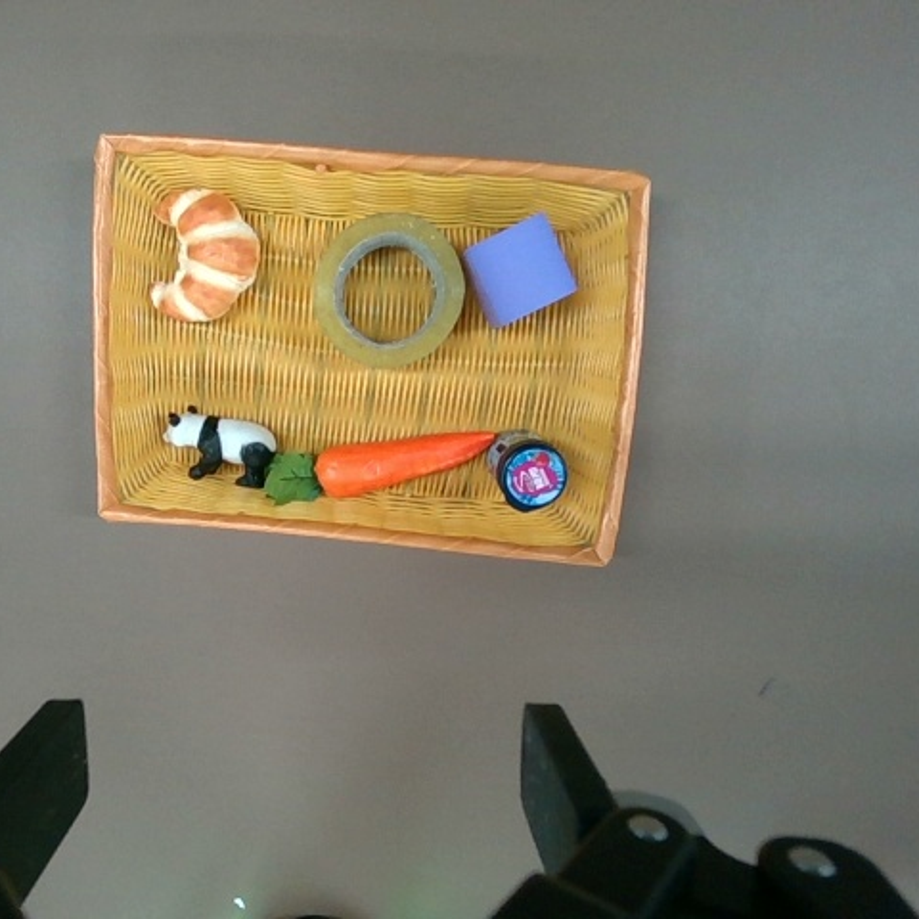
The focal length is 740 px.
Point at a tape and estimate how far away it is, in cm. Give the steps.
Position in the image: (385, 230)
Edge pixels: (389, 215), (389, 368)
Size in the image = 368 - 215 = 153 px
Physical size ~ 11.1 cm
Depth = focal length * physical size / size in the image = 740 * 11.1 / 153 = 53.7 cm
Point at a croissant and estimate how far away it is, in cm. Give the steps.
Position in the image: (219, 244)
Edge pixels: (203, 321), (209, 189)
Size in the image = sqrt((209 - 203)**2 + (321 - 189)**2) = 132 px
Physical size ~ 9.8 cm
Depth = focal length * physical size / size in the image = 740 * 9.8 / 132 = 54.9 cm
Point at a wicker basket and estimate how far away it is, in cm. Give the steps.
Position in the image: (556, 374)
Edge pixels: (95, 327), (637, 369)
Size in the image = sqrt((637 - 95)**2 + (369 - 327)**2) = 544 px
Physical size ~ 39.7 cm
Depth = focal length * physical size / size in the image = 740 * 39.7 / 544 = 54.0 cm
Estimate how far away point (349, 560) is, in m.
0.629
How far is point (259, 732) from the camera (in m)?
0.652
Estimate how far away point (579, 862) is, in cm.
9.9
